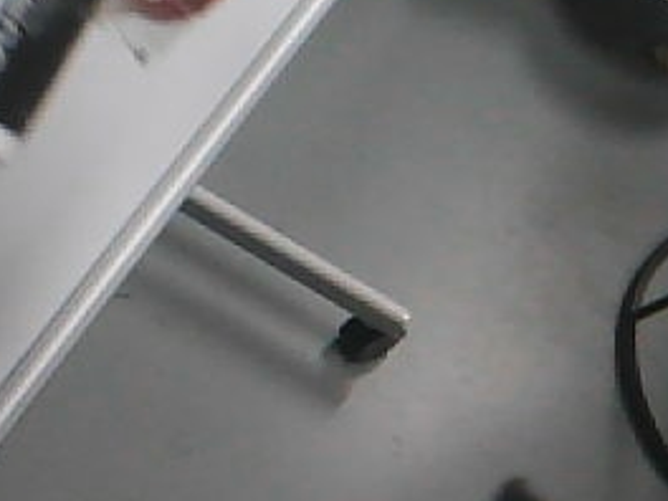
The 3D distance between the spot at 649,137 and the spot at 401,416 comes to 2ft.
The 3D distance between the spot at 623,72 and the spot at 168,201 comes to 4ft.
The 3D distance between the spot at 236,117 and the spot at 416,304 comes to 3ft.
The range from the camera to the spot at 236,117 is 2ft.
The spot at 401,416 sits 4ft from the camera.
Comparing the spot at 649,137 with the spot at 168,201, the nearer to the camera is the spot at 168,201.
